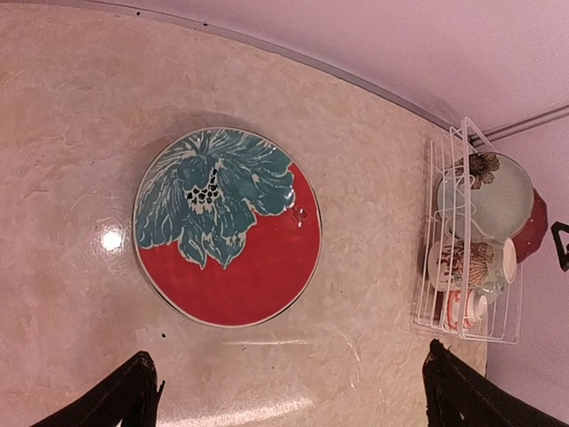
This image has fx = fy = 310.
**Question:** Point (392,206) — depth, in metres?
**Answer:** 0.52 metres

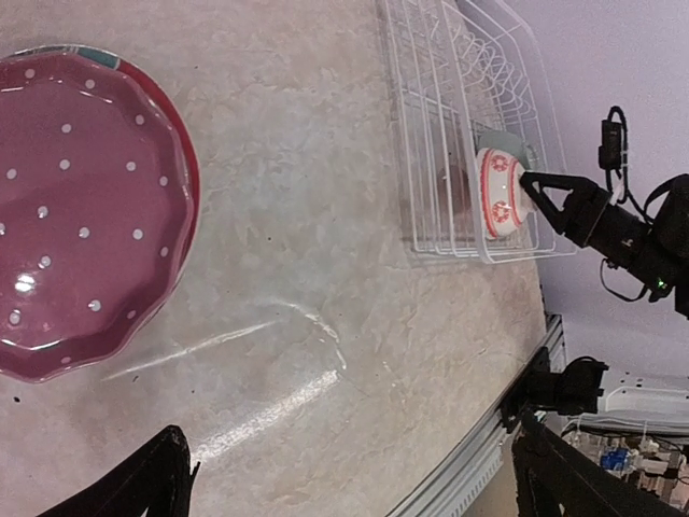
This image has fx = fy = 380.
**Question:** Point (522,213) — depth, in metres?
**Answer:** 0.41 metres

